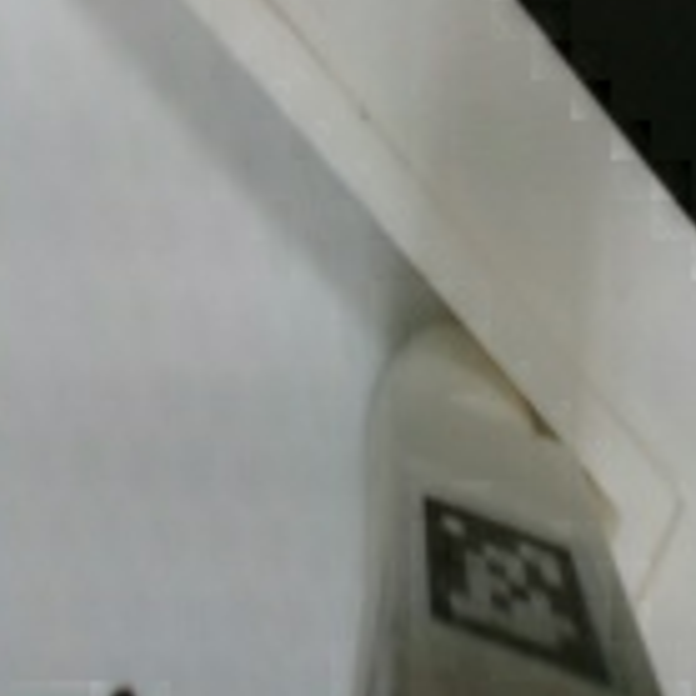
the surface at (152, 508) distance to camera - 6.3 in
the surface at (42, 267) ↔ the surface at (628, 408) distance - 4.2 in
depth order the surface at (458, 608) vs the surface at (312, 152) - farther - The surface at (312, 152)
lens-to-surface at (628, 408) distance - 4.9 in
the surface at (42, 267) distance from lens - 6.1 in
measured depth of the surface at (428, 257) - 4.8 in
